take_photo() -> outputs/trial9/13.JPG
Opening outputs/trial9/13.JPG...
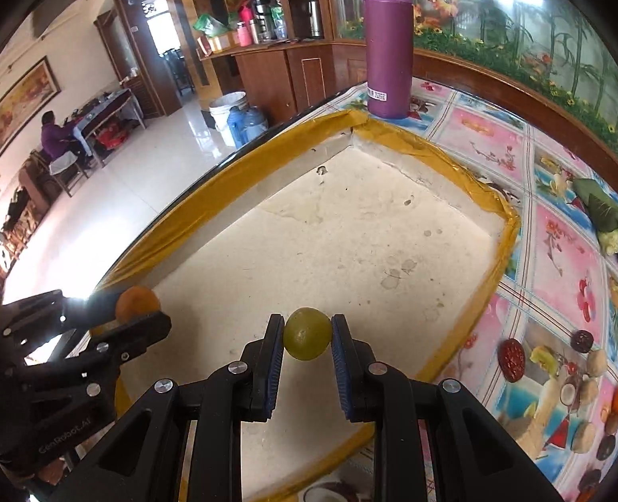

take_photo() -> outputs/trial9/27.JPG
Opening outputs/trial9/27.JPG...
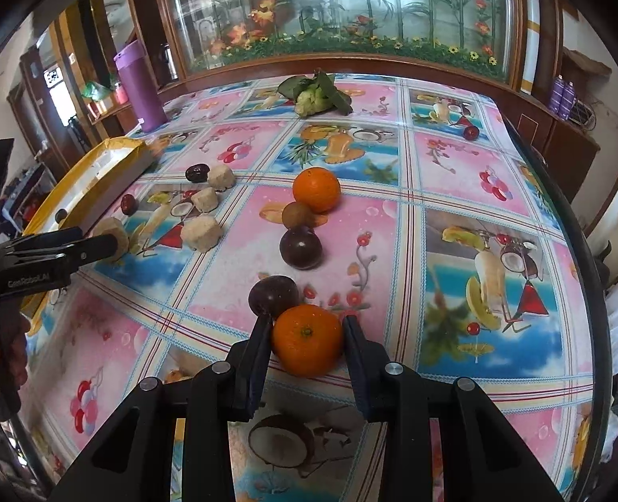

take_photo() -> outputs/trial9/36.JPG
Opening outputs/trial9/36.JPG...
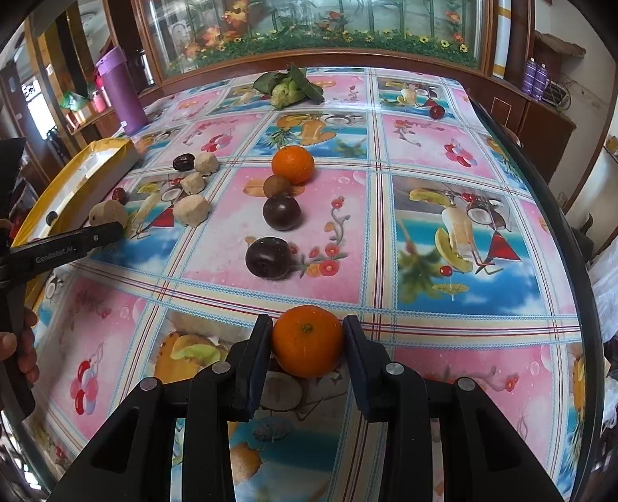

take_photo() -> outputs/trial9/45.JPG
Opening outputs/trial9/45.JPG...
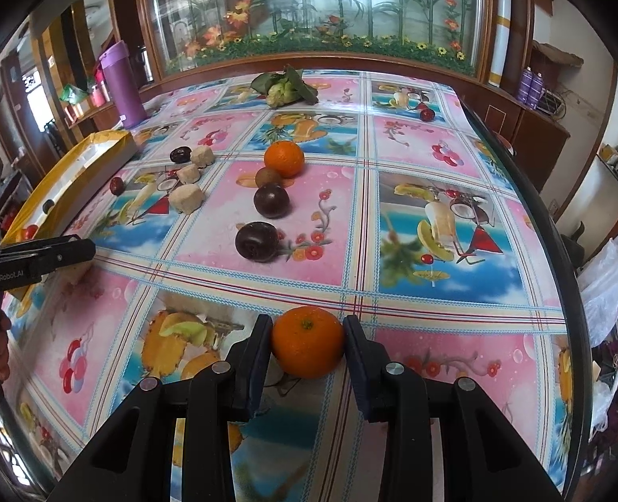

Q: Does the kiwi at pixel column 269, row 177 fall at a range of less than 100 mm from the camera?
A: no
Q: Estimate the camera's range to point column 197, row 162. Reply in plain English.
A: Its depth is about 225 mm.
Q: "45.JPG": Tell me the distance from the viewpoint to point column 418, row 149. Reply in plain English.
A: It's about 246 mm away.
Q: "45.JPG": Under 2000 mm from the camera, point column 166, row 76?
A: yes
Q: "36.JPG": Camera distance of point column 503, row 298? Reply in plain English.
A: 125 mm.
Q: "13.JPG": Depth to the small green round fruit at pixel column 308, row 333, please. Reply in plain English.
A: 108 mm.
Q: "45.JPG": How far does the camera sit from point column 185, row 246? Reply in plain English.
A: Point column 185, row 246 sits about 170 mm away.
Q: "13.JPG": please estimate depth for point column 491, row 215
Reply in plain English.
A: 153 mm from the camera.
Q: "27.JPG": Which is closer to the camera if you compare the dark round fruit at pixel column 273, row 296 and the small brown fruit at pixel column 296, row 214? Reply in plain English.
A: It looks like the dark round fruit is nearer.
